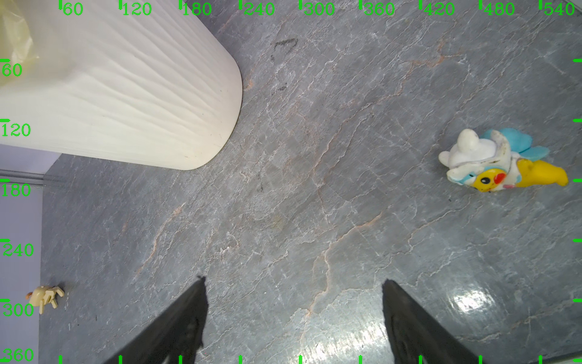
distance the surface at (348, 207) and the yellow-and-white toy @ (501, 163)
133 mm

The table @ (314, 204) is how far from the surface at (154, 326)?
202 mm

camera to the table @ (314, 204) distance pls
255 mm

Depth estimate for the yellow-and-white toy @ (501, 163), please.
152 mm

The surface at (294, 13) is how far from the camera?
317 mm

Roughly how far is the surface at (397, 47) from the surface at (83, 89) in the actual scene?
318 mm

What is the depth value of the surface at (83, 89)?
173 mm

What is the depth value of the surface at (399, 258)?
208 mm

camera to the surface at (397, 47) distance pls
242 mm

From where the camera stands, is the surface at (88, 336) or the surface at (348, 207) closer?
The surface at (348, 207)

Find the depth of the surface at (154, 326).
67 mm

